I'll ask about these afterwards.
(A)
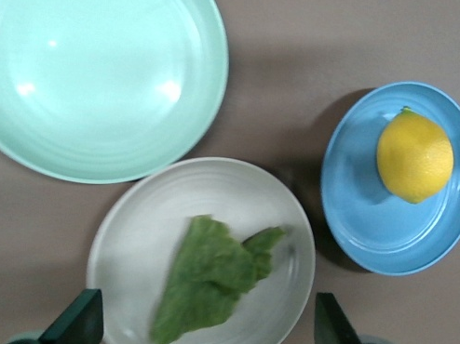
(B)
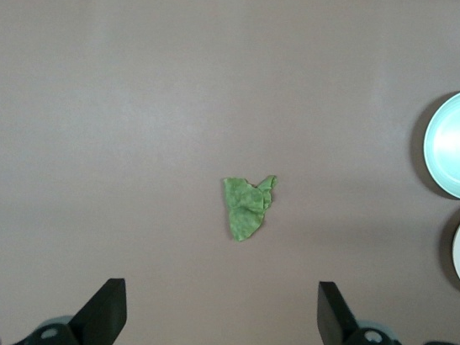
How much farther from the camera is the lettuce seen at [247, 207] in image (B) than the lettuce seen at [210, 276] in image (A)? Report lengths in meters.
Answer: 0.29 metres
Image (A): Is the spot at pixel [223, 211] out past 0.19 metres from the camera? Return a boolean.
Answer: true
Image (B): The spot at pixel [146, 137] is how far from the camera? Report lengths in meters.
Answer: 0.62 metres
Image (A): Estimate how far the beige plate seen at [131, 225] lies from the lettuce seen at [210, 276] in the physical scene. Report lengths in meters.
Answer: 0.08 metres
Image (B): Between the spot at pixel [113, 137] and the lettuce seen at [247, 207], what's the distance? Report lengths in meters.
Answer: 0.29 metres
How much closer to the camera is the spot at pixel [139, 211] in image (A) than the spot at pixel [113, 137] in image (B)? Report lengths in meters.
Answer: 0.32 metres
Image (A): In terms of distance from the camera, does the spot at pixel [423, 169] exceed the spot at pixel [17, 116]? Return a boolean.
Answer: true
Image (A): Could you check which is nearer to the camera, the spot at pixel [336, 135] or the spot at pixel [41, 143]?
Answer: the spot at pixel [41, 143]
